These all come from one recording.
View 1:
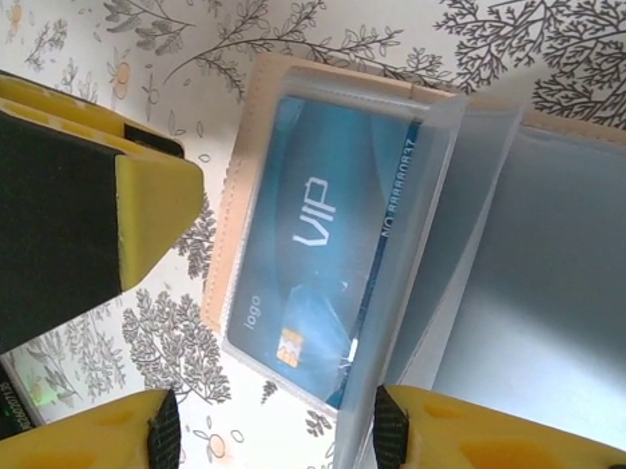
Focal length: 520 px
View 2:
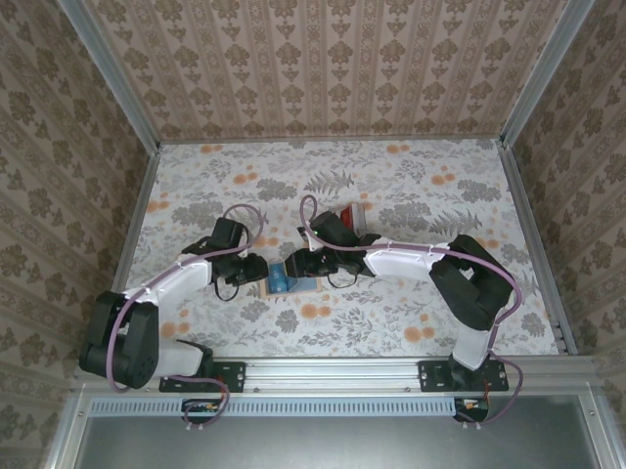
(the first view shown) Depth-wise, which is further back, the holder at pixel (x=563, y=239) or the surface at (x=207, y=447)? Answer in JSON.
{"result": "surface at (x=207, y=447)"}

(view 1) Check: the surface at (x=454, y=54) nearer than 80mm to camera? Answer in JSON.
{"result": false}

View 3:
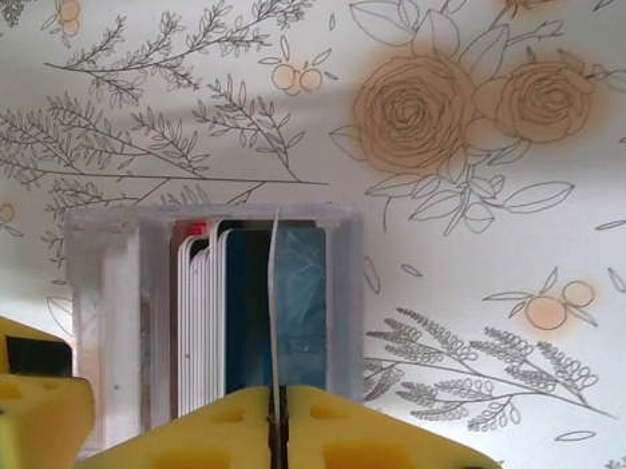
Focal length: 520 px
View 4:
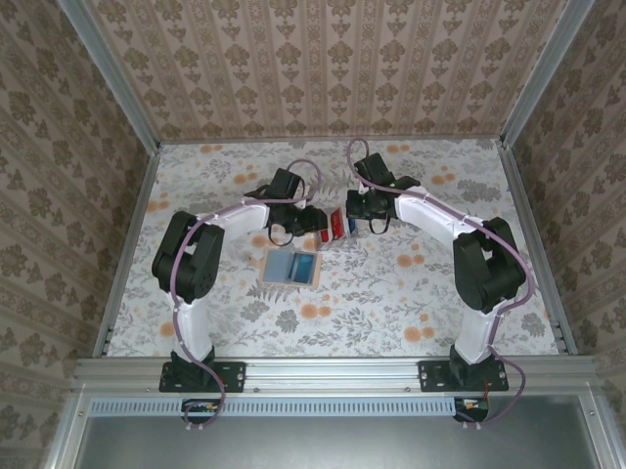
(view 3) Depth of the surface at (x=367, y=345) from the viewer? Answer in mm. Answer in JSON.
{"result_mm": 186}

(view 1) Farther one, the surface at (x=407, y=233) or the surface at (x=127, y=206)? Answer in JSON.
{"result": "surface at (x=407, y=233)"}

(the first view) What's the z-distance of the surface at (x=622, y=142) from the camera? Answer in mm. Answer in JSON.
{"result_mm": 121}

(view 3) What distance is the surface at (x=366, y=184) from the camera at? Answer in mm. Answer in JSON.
{"result_mm": 185}

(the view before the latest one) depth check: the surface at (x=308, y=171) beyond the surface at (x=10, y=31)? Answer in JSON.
{"result": false}

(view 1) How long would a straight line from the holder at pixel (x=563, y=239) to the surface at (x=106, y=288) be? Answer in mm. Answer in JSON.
{"result_mm": 111}

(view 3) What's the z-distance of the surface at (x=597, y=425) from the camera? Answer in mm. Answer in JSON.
{"result_mm": 169}

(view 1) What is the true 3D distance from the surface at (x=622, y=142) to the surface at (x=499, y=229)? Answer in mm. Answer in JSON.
{"result_mm": 34}

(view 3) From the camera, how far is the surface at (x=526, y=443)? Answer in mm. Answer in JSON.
{"result_mm": 174}

